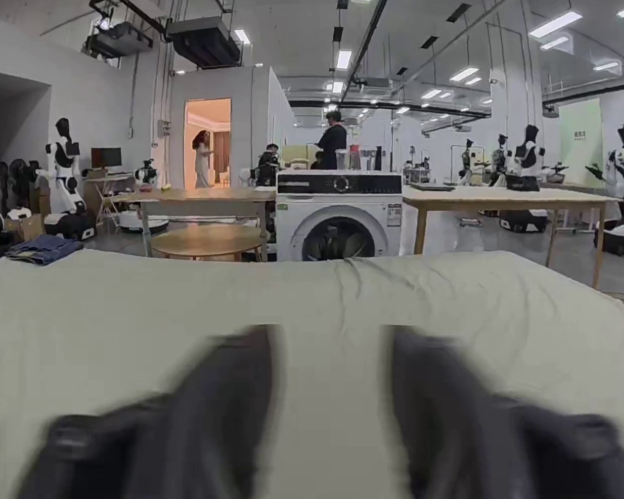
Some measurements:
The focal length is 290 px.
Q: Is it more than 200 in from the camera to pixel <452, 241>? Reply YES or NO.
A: NO
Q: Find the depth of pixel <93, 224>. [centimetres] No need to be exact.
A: 301
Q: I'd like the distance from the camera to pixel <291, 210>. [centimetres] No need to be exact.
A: 128
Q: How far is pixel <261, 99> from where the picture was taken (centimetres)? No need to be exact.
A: 561
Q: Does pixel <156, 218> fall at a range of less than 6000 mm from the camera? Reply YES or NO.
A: YES
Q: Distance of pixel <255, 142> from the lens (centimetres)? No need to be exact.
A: 584
